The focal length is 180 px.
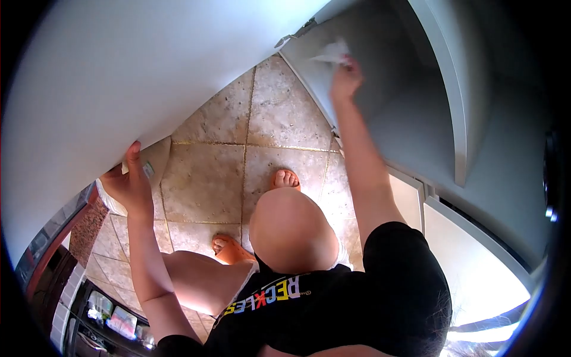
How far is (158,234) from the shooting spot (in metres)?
0.599

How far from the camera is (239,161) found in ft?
1.911

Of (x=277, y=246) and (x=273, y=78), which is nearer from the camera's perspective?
(x=277, y=246)

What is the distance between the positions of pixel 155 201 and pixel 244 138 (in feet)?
1.335

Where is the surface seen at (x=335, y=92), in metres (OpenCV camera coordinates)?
(0.118, -0.173, 0.346)

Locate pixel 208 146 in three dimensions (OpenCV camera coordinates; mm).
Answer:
(-222, -87, 542)

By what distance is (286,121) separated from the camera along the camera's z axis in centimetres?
57.8

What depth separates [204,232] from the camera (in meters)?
0.651

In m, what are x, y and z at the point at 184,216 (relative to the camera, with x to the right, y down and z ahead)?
(-0.350, 0.156, 0.603)

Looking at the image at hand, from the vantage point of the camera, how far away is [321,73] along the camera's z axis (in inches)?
15.36

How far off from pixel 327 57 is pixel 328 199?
0.532 meters

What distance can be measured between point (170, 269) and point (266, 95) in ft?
1.807

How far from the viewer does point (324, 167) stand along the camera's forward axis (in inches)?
26.34

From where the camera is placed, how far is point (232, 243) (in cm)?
64.9

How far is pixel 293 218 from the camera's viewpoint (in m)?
0.239

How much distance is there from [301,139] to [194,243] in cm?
58.1

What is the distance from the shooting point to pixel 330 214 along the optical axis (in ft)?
2.507

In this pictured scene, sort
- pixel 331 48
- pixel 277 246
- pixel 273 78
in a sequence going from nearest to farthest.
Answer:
1. pixel 277 246
2. pixel 331 48
3. pixel 273 78

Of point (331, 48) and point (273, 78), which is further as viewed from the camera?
point (273, 78)

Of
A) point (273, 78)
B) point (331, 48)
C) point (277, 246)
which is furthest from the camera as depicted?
point (273, 78)

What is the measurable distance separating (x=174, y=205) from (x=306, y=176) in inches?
19.36

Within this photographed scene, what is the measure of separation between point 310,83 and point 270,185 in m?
0.357
